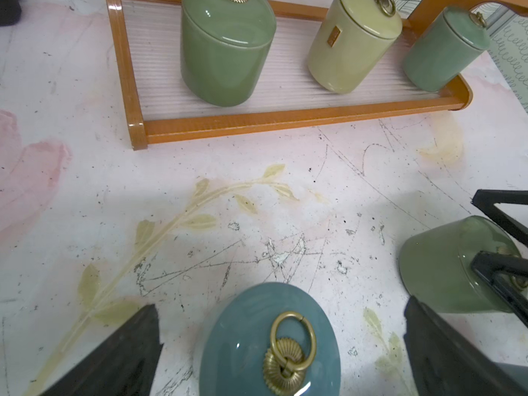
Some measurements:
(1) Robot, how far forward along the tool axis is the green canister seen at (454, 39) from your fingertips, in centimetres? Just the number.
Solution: 31.7
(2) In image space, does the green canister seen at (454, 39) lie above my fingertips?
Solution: yep
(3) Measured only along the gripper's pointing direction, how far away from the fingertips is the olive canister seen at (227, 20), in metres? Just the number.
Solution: 0.153
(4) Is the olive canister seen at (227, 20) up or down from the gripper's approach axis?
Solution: up
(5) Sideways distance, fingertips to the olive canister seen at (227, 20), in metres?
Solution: left: 0.042
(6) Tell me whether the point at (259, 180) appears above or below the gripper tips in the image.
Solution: above
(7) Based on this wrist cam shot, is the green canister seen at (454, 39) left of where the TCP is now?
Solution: nope
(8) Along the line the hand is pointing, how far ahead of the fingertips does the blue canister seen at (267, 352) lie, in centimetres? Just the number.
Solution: 0.8
